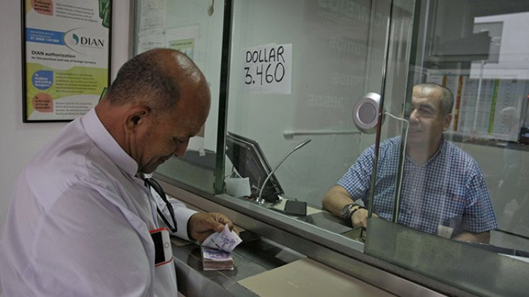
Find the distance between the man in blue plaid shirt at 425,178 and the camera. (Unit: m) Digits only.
1.9
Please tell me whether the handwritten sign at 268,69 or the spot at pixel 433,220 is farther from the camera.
handwritten sign at 268,69
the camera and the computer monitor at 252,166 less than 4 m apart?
Yes
